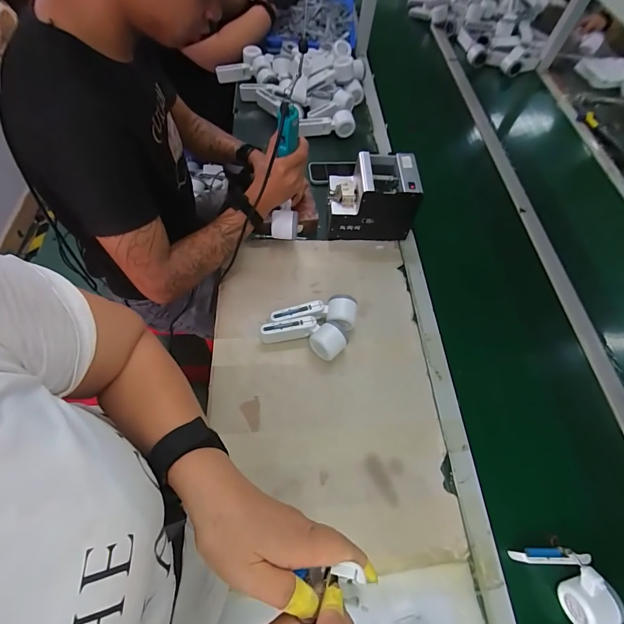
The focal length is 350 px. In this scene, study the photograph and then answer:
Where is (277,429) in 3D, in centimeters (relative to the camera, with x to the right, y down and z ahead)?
(-5.9, 20.0, 60.1)

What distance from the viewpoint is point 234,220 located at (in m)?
0.65

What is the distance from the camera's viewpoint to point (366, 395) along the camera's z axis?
2.104 ft

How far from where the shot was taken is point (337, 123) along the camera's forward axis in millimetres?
928

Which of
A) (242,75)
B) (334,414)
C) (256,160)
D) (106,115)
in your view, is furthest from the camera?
(242,75)

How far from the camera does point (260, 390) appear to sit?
0.63 metres

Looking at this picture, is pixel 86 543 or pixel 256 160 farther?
pixel 256 160

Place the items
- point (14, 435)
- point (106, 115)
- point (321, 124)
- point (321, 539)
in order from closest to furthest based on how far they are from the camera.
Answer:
point (14, 435) < point (321, 539) < point (106, 115) < point (321, 124)

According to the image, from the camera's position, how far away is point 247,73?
1.03 m

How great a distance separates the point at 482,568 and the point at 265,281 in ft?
1.98

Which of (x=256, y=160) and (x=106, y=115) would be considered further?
(x=256, y=160)

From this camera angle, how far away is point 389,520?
53.0 cm

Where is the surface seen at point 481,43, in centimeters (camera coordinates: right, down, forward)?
(54.6, -86.5, 113.7)

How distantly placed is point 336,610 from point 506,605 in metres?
0.43

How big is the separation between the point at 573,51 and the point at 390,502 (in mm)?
1503

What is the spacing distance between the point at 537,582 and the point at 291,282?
0.63m

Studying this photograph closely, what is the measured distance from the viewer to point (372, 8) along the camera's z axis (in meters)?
1.18

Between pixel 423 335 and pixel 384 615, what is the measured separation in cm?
44.3

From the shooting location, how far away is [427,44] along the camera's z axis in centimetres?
135.1

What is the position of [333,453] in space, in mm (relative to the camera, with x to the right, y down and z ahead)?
(35, 236, 587)

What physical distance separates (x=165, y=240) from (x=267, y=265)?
21.9cm

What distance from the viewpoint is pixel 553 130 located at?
131.1 cm
